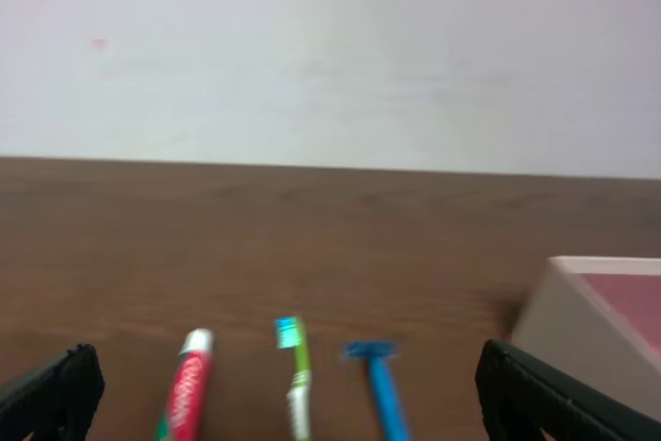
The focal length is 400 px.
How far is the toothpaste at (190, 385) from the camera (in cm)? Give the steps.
Real size ≈ 2.2 cm
Opposite edges: (173, 382), (205, 389)
Apparent size = √((205 - 173)² + (389 - 382)²) = 33 px
Depth = focal length × real size / apparent size = 400 × 2.2 / 33 = 26.7 cm
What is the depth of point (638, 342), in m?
0.217
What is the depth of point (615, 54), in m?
0.559
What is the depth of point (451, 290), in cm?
38.6
